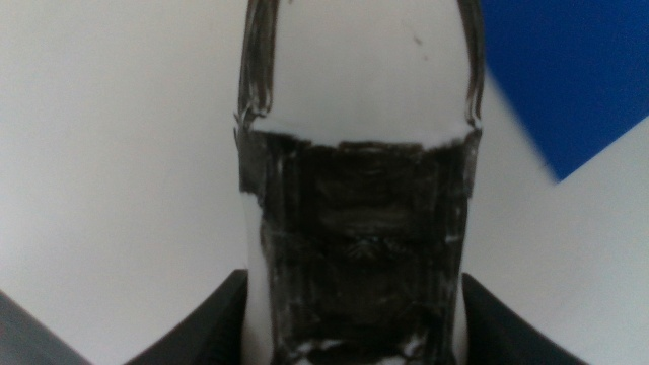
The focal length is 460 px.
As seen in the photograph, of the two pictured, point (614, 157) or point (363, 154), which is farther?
point (614, 157)

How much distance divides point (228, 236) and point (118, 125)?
59 millimetres

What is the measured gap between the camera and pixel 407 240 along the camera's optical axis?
0.239 ft

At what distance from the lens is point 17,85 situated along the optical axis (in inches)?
6.46

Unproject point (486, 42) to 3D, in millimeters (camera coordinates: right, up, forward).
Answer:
(61, 52, 166)

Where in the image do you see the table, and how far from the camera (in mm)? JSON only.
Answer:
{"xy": [113, 152], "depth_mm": 172}

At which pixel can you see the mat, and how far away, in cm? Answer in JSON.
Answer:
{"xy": [573, 71], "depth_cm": 17.0}

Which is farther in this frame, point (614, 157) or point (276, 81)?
point (614, 157)

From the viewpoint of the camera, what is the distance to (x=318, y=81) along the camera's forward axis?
0.234 ft

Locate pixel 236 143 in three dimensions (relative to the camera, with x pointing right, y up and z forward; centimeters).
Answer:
(-3.0, 1.6, 17.2)

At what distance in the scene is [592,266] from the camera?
0.19 metres

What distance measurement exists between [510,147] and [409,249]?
122 millimetres

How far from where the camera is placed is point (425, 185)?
0.239ft

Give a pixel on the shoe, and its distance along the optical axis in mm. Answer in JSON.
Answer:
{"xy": [355, 204], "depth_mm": 72}

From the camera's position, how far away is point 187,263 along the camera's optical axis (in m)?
0.18

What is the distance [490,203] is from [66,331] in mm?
181

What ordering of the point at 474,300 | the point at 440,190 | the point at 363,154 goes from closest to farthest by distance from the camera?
the point at 363,154 < the point at 474,300 < the point at 440,190

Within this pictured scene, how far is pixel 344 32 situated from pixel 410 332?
48mm

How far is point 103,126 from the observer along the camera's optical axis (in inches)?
6.65

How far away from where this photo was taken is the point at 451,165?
17.3 cm
